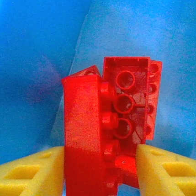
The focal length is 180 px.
Estimate the distance between the camera and the blue bin @ (12, 68).
A) 7.8 cm
B) 4.8 cm
A
Need to know: does aligning with the blue bin @ (12, 68) require a leftward move of the jaws?
A) No
B) Yes
B
How far up or down in the gripper frame must the TCP shift to be aligned with the blue bin @ (12, 68)?
A) 4.6 cm down
B) 4.6 cm up
B
